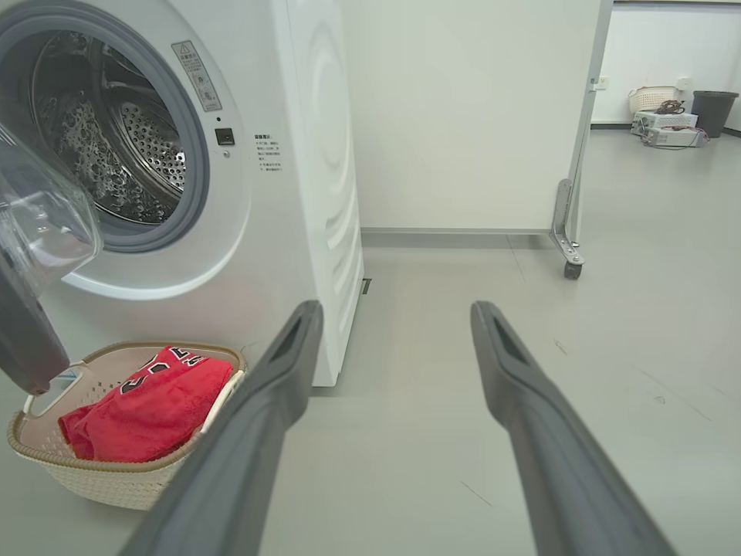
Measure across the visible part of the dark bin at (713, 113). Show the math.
Real size ≈ 22.8 cm
Opposite edges: (691, 110), (728, 116)
Size in pixels = √((728 − 691)² + (116 − 110)²) = 37 px
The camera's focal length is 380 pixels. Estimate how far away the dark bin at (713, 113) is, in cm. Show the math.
Distance from the camera = focal length × real size / size in pixels = 380 × 22.8 / 37 = 234.2 cm
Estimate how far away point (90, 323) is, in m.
0.655
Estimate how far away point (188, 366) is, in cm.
56.4
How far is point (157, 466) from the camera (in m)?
0.454
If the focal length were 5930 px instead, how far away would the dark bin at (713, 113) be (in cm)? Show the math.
Distance from the camera = focal length × real size / size in pixels = 5930 × 22.8 / 37 = 3654.2 cm
